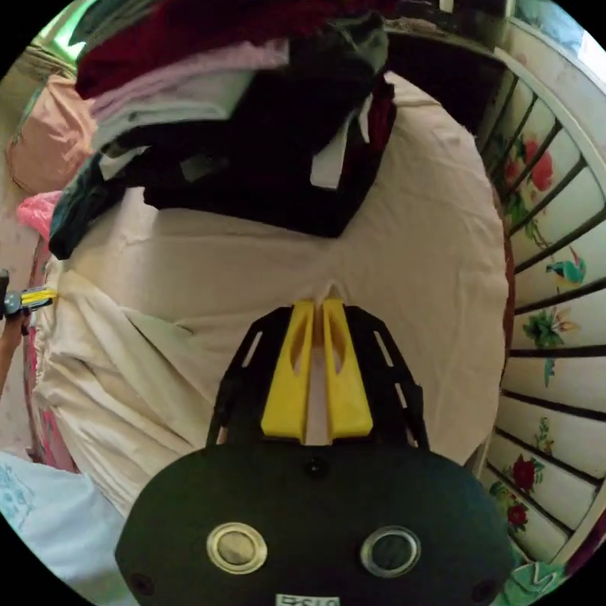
[request] Find the distance between the spot at (163, 447) and the spot at (143, 363). Answer in inches. A rough figure will do.
[reply] 5 inches
[request] How far does the spot at (163, 447) lie from the point of view of this shot?
Options: 5 inches | 2 inches | 1 inch | 9 inches
[reply] 9 inches
[request] depth from camera for the spot at (124, 350)
Options: 11 inches | 21 inches | 6 inches | 3 inches
[reply] 11 inches
[request] I need to know if the spot at (457, 327) is closer than 5.4 inches to the camera.
Options: No | Yes
[reply] No
